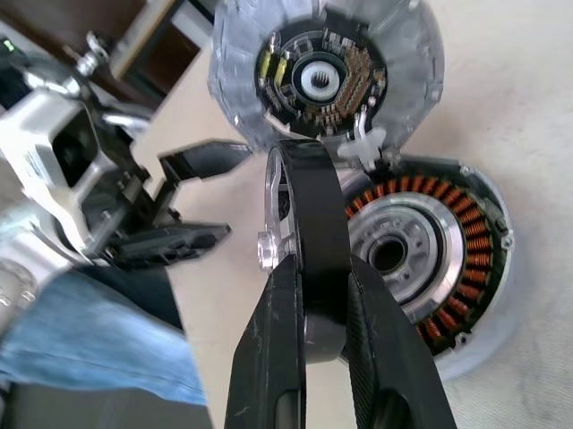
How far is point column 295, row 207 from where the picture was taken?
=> 8.7 cm
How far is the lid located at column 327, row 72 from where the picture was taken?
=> 13.2 cm
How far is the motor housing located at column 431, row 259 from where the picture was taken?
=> 12.9 cm
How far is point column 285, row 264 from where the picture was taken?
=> 8.5 cm
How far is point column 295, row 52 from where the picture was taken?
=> 12.7 cm
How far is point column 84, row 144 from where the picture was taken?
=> 19.6 cm
